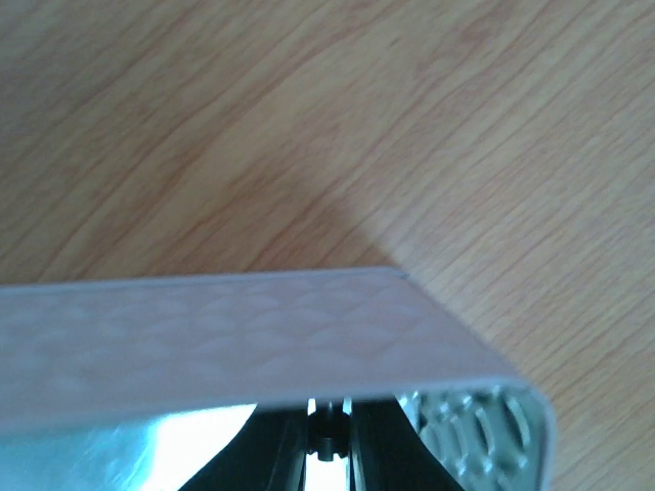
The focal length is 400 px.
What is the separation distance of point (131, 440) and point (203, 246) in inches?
2.09

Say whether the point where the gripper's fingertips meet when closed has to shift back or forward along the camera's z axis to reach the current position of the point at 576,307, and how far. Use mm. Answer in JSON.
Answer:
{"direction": "forward", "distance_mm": 25}

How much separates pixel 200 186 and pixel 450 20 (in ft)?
0.23

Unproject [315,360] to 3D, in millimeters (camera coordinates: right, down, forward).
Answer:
(-2, 18, 62)

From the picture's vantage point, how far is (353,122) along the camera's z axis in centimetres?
9.2

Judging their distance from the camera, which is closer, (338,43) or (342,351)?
(342,351)

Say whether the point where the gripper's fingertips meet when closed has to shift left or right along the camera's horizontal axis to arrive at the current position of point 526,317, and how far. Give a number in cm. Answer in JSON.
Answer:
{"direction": "right", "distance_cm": 5.7}

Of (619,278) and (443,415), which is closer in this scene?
(443,415)

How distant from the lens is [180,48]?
8.1 cm

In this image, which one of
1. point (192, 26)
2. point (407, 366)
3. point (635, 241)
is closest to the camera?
point (407, 366)

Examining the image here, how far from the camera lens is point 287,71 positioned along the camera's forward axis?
87 mm

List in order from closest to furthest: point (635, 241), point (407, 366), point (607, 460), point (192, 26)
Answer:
point (407, 366) → point (192, 26) → point (635, 241) → point (607, 460)

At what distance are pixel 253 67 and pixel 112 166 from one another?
37mm

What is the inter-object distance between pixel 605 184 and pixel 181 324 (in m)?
0.12

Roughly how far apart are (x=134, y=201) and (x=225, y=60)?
3.6 cm

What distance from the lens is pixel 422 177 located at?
0.10m

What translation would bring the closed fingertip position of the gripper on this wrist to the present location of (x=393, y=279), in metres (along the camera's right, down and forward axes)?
(0.014, -0.024, 0.000)

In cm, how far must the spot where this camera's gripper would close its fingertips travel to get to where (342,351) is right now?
3.5

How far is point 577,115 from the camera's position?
4.11 inches

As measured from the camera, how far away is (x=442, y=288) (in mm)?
109

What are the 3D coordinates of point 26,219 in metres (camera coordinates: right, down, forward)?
(-0.063, -0.005, 0.083)

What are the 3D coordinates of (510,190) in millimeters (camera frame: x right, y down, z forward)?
(49, -14, 106)

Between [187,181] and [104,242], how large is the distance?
0.074 feet

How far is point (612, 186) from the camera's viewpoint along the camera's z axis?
113 millimetres

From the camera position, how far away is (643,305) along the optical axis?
0.413 feet

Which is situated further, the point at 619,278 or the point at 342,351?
the point at 619,278

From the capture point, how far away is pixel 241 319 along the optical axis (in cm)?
7.4
